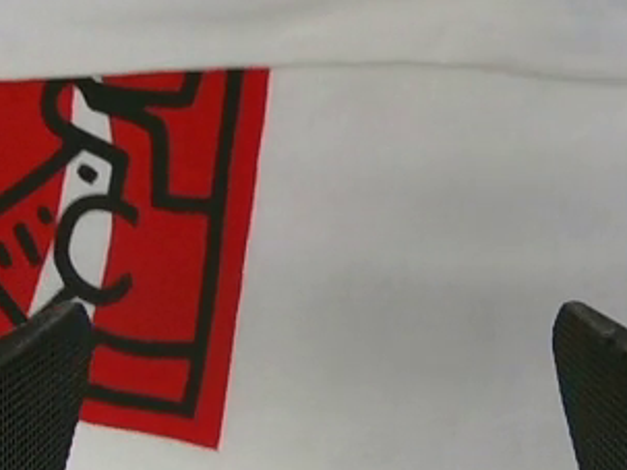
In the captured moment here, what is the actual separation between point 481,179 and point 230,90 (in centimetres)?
9.9

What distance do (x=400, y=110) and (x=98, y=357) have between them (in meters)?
0.153

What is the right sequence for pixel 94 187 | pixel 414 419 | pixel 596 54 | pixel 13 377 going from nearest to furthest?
pixel 13 377
pixel 596 54
pixel 414 419
pixel 94 187

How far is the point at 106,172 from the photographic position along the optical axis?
320 millimetres

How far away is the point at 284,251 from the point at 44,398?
18.4 centimetres

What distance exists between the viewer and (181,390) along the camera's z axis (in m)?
0.320

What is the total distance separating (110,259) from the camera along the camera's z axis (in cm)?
32.3

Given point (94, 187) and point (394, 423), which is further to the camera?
point (94, 187)

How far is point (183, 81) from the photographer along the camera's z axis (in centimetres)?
31.1

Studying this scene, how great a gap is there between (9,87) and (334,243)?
147 millimetres

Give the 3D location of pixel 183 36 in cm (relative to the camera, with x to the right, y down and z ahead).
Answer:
(-5.0, -7.6, 30.9)

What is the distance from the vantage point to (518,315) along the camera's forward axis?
28.8 cm

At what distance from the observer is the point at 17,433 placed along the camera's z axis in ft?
0.376

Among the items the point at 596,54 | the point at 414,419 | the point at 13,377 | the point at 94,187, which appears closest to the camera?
the point at 13,377

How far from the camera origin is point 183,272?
31.6cm

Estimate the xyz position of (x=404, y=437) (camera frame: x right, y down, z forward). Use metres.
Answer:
(0.033, 0.074, 0.300)

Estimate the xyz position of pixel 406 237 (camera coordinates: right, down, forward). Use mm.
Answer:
(34, 1, 295)

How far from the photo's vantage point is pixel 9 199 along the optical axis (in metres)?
0.331

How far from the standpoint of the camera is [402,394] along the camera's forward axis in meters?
0.299

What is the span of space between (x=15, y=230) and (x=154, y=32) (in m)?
0.099

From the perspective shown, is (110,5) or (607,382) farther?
(110,5)

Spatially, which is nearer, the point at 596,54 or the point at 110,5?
the point at 596,54

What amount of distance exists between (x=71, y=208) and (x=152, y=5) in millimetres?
86
